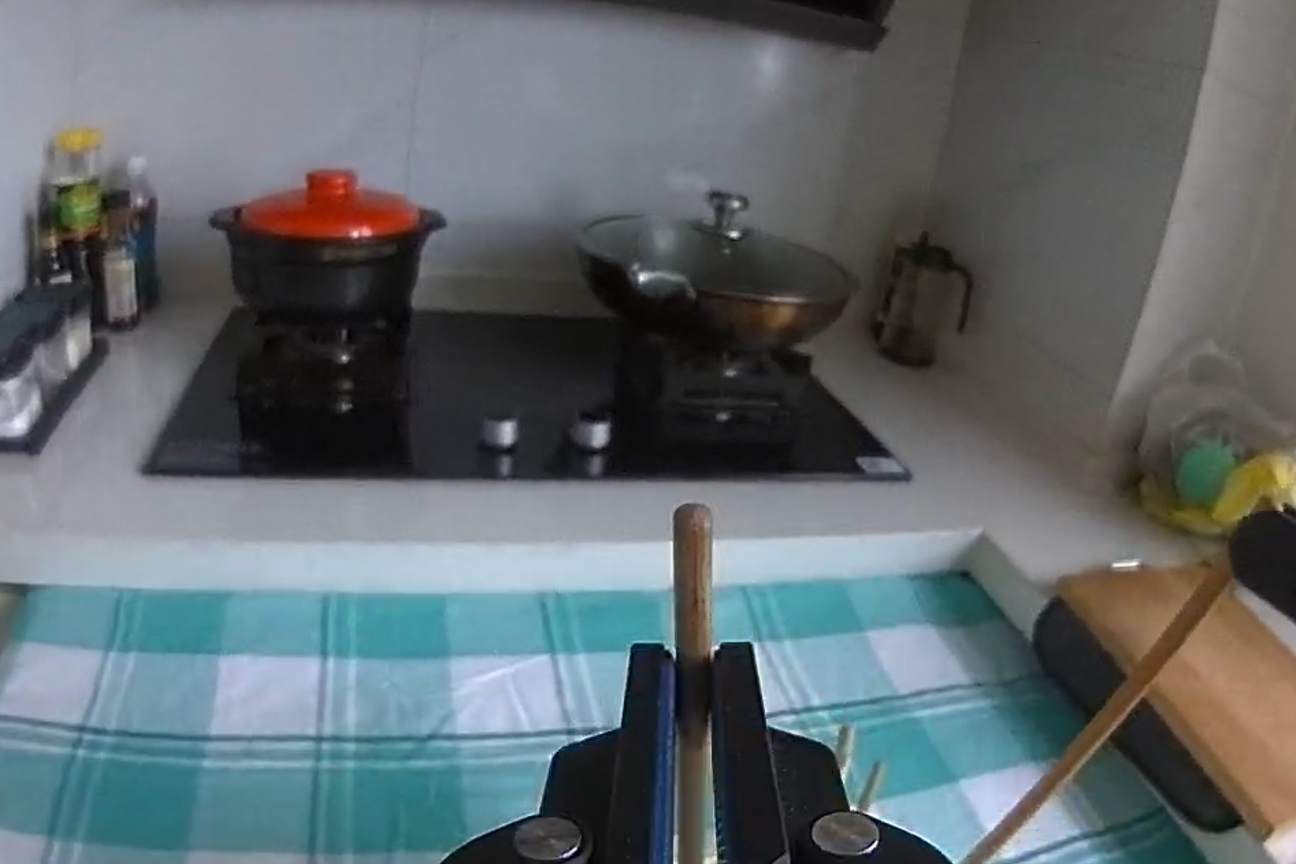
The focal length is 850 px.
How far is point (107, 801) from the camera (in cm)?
41.0
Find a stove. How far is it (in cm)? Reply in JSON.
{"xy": [427, 396], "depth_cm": 84.7}
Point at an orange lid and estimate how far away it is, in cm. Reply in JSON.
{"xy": [329, 204], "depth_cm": 75.4}
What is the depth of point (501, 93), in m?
1.022
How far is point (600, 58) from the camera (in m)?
1.035
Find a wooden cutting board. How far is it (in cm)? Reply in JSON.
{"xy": [1240, 699], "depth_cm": 56.4}
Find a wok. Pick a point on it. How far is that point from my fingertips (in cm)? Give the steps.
Where the fingertips would meet: pixel (681, 674), depth ≈ 13.1 cm
Wok: pixel (716, 285), depth ≈ 80.6 cm
Forward = object depth - fingertip depth = 80.6 - 13.1 = 67.5 cm
Right of the fingertips ≈ 3.3 cm
Down from the fingertips ≈ -19.7 cm
Straight-line distance = sqrt(forward^2 + right^2 + down^2) = sqrt(67.5^2 + 3.3^2 + (-19.7)^2) = 70.4 cm
